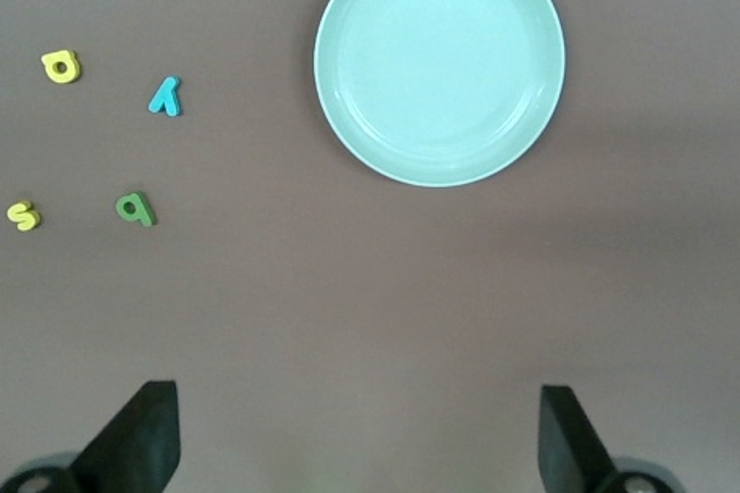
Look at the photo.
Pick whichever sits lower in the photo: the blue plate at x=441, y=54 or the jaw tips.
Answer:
The jaw tips
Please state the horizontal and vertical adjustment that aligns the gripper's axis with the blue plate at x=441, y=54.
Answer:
0.044 m right; 0.118 m up
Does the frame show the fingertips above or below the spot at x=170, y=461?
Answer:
Above
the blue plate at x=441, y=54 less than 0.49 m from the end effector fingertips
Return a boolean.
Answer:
True
